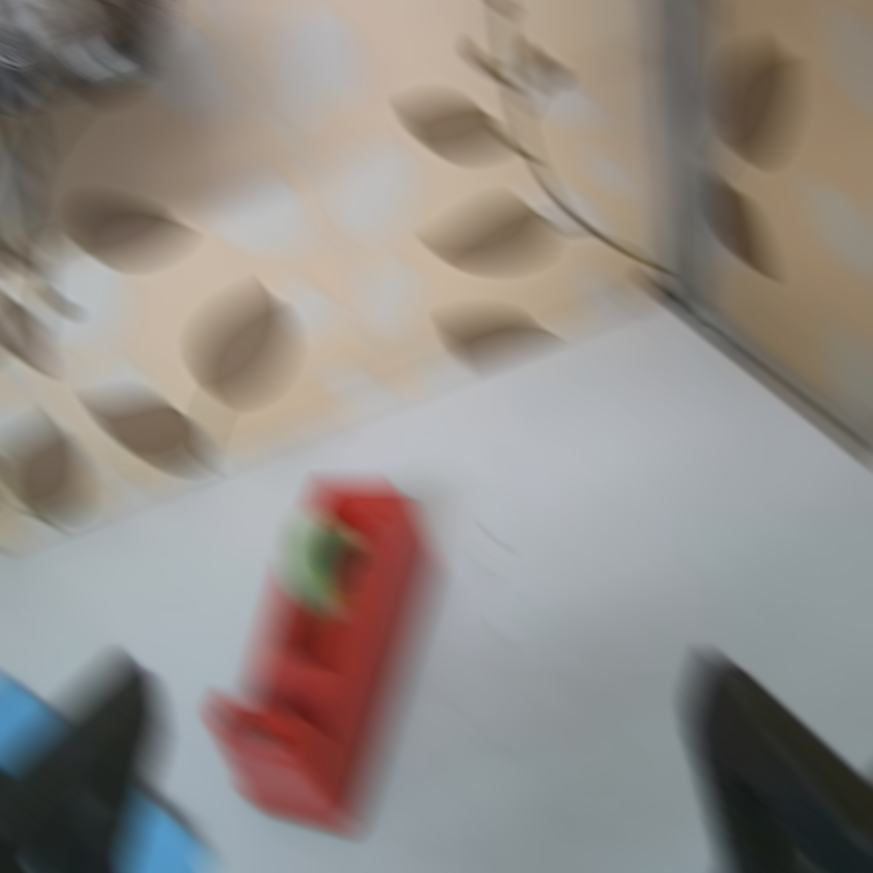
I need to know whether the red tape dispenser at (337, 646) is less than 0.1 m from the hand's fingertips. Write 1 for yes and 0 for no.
0

